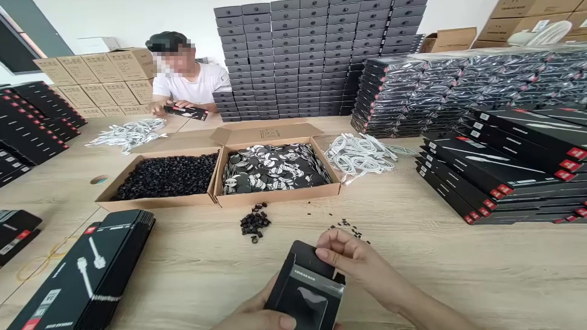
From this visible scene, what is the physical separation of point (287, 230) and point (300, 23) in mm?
852

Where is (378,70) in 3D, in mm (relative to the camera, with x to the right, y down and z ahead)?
(258, -387, 582)

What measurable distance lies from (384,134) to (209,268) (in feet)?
2.43

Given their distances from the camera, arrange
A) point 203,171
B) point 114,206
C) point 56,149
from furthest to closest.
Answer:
1. point 56,149
2. point 203,171
3. point 114,206

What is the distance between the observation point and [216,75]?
1008mm

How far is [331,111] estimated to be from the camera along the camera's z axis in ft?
3.04

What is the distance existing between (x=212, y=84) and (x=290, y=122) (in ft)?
2.06

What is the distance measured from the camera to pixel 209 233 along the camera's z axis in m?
0.45

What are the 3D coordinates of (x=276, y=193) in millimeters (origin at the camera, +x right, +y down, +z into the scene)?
(-47, 95, 517)

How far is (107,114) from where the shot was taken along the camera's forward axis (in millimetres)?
2456

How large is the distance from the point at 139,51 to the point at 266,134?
2.39 m

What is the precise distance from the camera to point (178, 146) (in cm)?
68.8

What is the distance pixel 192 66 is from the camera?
859mm

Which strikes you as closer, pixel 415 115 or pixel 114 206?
pixel 114 206

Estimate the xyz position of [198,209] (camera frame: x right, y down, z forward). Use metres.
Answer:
(-0.251, 0.153, 0.501)

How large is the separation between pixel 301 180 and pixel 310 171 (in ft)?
0.18

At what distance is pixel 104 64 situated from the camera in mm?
1644

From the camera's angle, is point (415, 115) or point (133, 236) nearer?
point (133, 236)

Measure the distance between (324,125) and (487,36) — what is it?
2.68 meters

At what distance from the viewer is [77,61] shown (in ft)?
5.09

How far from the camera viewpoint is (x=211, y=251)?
0.42 meters

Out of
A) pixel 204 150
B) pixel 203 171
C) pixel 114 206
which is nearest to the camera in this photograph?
pixel 114 206

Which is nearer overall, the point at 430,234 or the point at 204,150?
the point at 430,234
